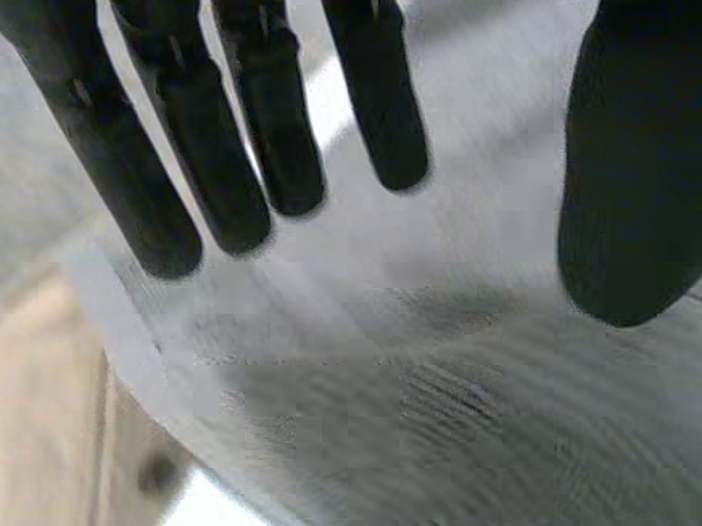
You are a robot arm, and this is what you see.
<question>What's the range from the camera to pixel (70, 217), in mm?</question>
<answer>around 589 mm</answer>
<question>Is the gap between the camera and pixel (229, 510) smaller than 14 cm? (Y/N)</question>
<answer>N</answer>
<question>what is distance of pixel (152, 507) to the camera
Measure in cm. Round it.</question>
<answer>around 24 cm</answer>
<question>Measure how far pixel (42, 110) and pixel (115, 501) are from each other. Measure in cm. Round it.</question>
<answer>around 45 cm</answer>
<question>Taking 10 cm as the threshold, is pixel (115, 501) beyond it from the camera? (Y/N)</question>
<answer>Y</answer>
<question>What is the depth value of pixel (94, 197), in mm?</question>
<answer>around 595 mm</answer>
